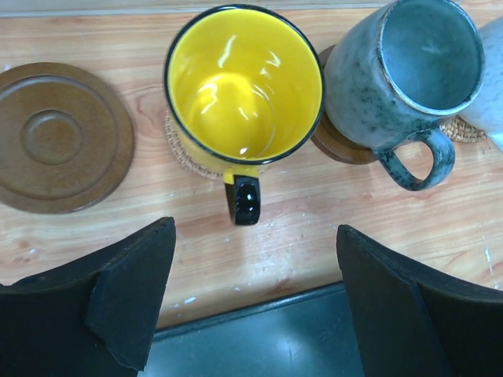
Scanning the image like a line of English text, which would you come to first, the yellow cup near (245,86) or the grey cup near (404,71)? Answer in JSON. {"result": "the yellow cup"}
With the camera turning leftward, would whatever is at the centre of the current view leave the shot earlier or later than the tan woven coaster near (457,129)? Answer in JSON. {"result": "later"}
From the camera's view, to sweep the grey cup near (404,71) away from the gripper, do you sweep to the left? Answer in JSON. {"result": "no"}
